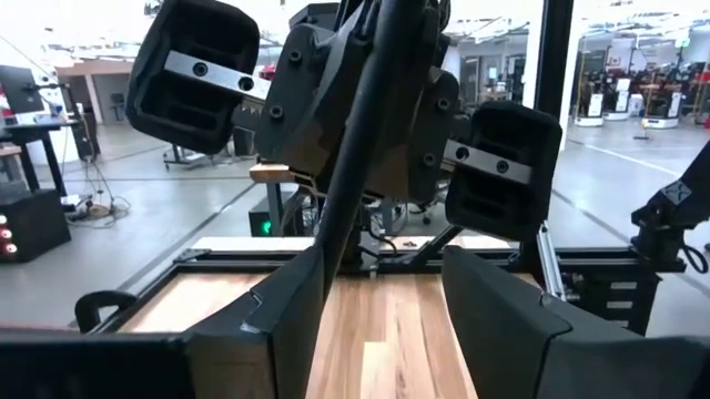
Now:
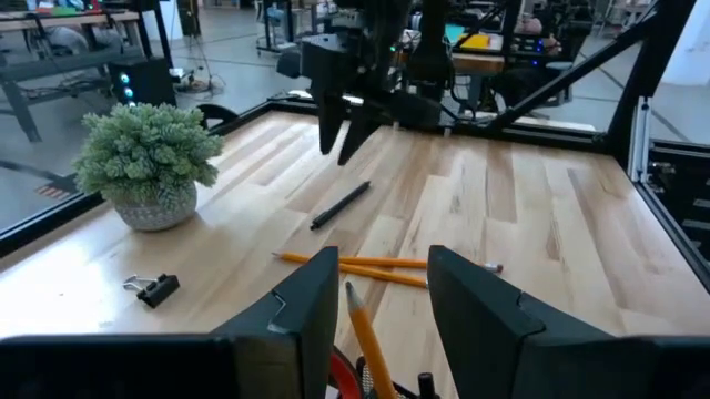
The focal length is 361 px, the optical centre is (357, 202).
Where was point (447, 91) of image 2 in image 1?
[365, 232]
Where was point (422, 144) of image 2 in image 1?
[350, 294]
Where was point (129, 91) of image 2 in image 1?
[7, 232]
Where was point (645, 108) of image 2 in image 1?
[544, 230]
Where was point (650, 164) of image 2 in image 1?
[563, 278]
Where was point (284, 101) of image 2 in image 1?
[193, 261]
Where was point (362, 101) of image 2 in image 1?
hidden
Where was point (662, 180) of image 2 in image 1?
[576, 286]
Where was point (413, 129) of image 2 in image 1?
[338, 274]
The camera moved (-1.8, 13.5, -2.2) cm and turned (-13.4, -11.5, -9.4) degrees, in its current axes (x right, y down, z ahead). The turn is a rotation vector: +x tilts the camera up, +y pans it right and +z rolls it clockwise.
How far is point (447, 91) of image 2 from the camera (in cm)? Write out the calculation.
Same point in image 1: (365, 232)
Lens distortion: small
Corrected for the turn = (365, 232) rotated by (13.4, 11.5, 9.4) degrees = (441, 154)
Shift in y = 154 - 91 = 63 px
Pixels from centre = 154 - 202 = -48 px
Depth = (focal length · move down - pixels from centre · move ahead) / shift = (361 · 13.5 - (-48) · (-2.2)) / 63 = (4873.5 - 105.6) / 63 = 4767.9 / 63 = 75.7 cm
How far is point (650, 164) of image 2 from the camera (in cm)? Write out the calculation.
Same point in image 1: (563, 278)
Lens distortion: small
Corrected for the turn = (563, 278) rotated by (13.4, 11.5, 9.4) degrees = (652, 240)
Shift in y = 240 - 164 = 76 px
Pixels from centre = 240 - 202 = 38 px
Depth = (focal length · move down - pixels from centre · move ahead) / shift = (361 · 13.5 - 38 · (-2.2)) / 76 = (4873.5 - (-83.6)) / 76 = 4957.1 / 76 = 65.2 cm
